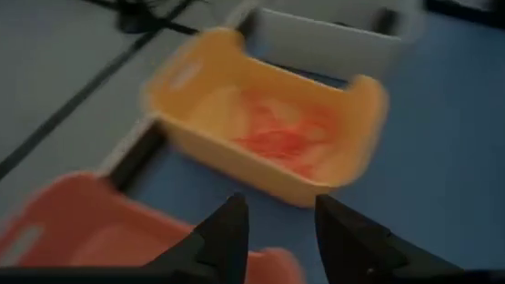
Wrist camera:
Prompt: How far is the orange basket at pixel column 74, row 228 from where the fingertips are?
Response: 22.1 cm.

